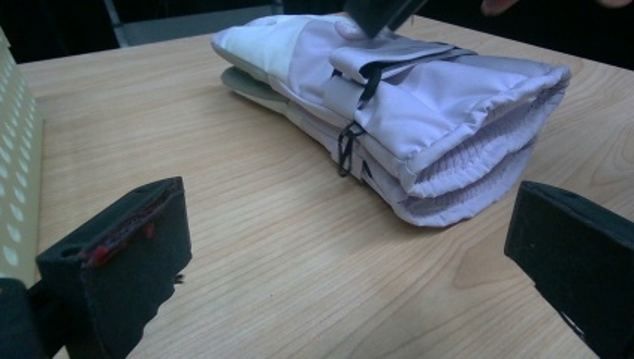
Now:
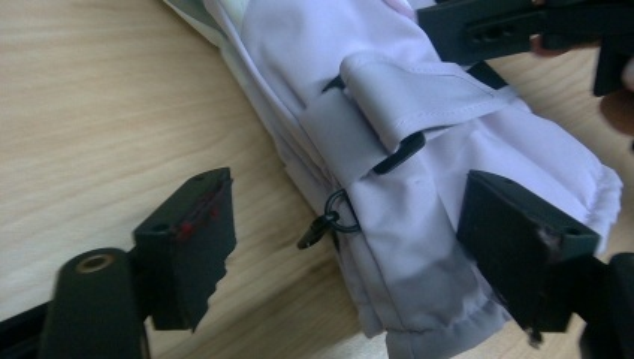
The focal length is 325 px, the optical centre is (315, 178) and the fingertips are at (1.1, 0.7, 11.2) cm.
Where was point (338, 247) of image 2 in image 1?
[369, 172]
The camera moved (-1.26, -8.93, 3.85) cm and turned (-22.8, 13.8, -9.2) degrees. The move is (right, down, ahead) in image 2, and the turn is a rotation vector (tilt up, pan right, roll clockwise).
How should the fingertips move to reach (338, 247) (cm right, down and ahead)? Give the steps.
Same point in image 1: (369, 172)
Lens distortion: small
Without the rotation = (369, 172) rotated by (22.8, -13.8, 9.2) degrees = (302, 38)
Disparity in y = 38 - 247 = -209 px
Pixels from centre = 38 - 178 = -140 px
Depth = (focal length × move down - pixels from centre × move ahead) / disparity = (325 × (-8.93) - (-140) × 3.85) / (-209) = (-2902.25 - (-539)) / (-209) = -2363.25 / (-209) = 11.3 cm
Right of the camera = (x - centre x) × depth / focal length = (338 - 315) × 11.3 / 325 = 0.8 cm
Down from the camera = (y - centre y) × depth / focal length = (247 - 178) × 11.3 / 325 = 2.4 cm
From the fingertips = (right, down, depth) - fingertips = (0.8, 2.4, 11.3) - (1.1, 0.7, 11.2) = (-0.3, 1.7, 0.1) cm
If I closed now, would that point be between the fingertips? maybe
